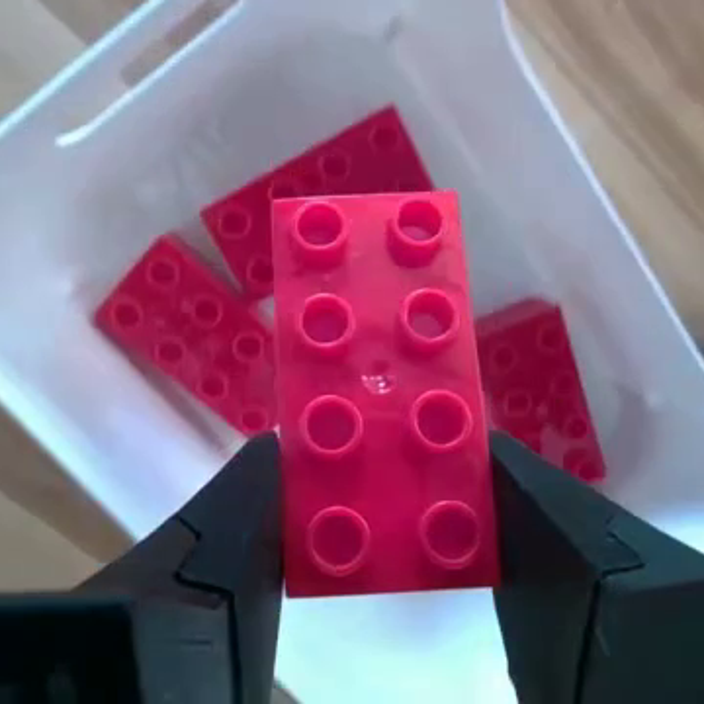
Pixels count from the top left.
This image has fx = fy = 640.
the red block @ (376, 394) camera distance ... 9.6 centimeters
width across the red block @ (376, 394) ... 3.1 centimeters
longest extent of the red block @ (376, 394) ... 6.1 centimeters
